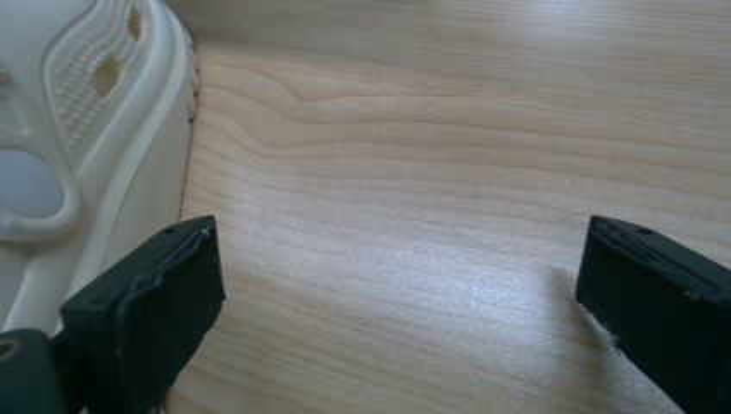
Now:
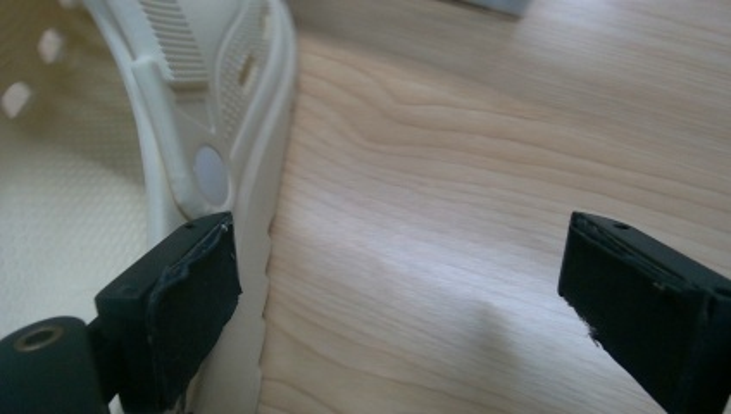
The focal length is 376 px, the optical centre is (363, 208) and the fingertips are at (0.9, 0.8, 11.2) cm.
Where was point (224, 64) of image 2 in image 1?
[62, 64]
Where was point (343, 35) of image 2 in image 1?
[244, 40]
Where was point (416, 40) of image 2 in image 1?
[322, 32]
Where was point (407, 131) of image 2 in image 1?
[311, 130]
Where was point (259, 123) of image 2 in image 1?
[132, 132]
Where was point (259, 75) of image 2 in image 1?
[130, 80]
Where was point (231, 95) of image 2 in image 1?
[78, 99]
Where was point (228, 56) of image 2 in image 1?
[68, 55]
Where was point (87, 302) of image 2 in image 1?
out of view
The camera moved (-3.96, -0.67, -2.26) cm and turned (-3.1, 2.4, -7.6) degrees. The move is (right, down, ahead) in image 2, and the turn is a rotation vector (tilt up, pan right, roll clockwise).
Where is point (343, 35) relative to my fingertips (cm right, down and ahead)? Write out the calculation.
Match in image 1: (244, 40)
Lens distortion: small
Corrected for the turn = (244, 40) rotated by (3.1, -2.4, 7.6) degrees = (249, -4)
Disparity in x = 249 − 343 = -94 px
Pixels from centre = 249 − 363 = -114 px
Depth = (focal length × move right − pixels from centre × move ahead) ÷ disparity = (376 × (-3.96) − (-114) × (-2.26)) ÷ (-94) = (-1488.96 − 257.64) ÷ (-94) = -1746.6 ÷ (-94) = 18.6 cm
Right of the camera = (x − centre x) × depth ÷ focal length = (343 − 363) × 18.6 ÷ 376 = -1.0 cm
Down from the camera = (y − centre y) × depth ÷ focal length = (35 − 208) × 18.6 ÷ 376 = -8.6 cm
From the fingertips = (right, down, depth) − fingertips = (-1.0, -8.6, 18.6) − (0.9, 0.8, 11.2) = (-1.9, -9.4, 7.4) cm
Would the fingertips close on that exact spot? no
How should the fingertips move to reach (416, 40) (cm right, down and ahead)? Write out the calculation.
Match in image 1: (322, 32)
Lens distortion: small
Corrected for the turn = (322, 32) rotated by (3.1, -2.4, 7.6) degrees = (330, 1)
Disparity in x = 330 − 416 = -86 px
Pixels from centre = 330 − 363 = -33 px
Depth = (focal length × move right − pixels from centre × move ahead) ÷ disparity = (376 × (-3.96) − (-33) × (-2.26)) ÷ (-86) = (-1488.96 − 74.58) ÷ (-86) = -1563.54 ÷ (-86) = 18.2 cm
Right of the camera = (x − centre x) × depth ÷ focal length = (416 − 363) × 18.2 ÷ 376 = 2.6 cm
Down from the camera = (y − centre y) × depth ÷ focal length = (40 − 208) × 18.2 ÷ 376 = -8.1 cm
From the fingertips = (right, down, depth) − fingertips = (2.6, -8.1, 18.2) − (0.9, 0.8, 11.2) = (1.7, -8.9, 7.0) cm
Would the fingertips close on that exact spot? no
